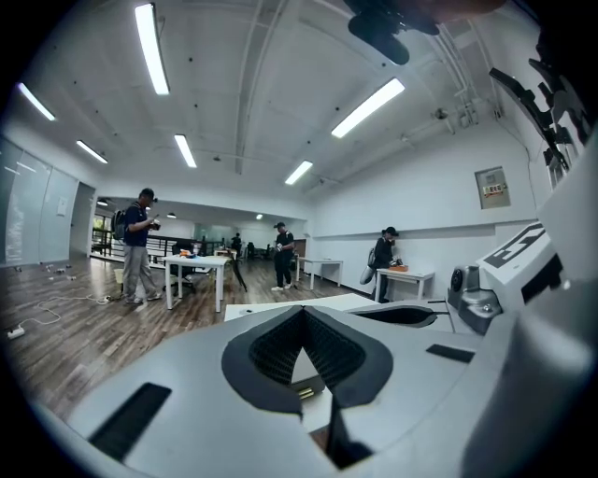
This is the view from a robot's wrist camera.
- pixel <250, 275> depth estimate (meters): 4.2
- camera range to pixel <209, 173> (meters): 3.7
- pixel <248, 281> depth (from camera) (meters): 3.5
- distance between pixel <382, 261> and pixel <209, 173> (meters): 5.1
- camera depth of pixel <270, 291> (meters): 3.0
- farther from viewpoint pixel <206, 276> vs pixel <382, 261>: pixel <206, 276>
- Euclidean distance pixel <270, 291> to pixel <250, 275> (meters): 1.5
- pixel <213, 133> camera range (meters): 2.6
